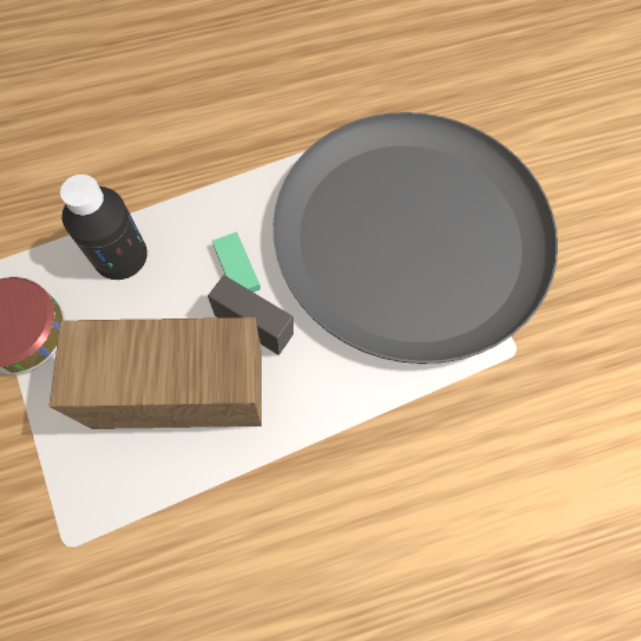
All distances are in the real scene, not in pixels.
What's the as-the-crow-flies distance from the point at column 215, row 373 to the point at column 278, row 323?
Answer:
86 millimetres.
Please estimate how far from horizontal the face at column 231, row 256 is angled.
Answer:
0°.
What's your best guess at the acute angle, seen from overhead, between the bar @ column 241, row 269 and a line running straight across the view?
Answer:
66°.
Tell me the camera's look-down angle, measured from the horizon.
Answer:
69°.
